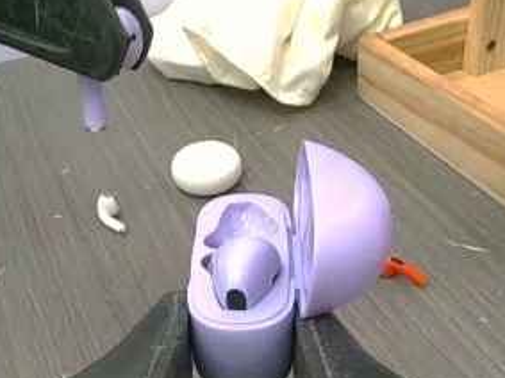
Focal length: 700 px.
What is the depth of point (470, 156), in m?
0.47
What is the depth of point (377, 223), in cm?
12.8
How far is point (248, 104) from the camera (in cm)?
57.9
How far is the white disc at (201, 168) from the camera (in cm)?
48.7
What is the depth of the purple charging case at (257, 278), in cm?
13.2
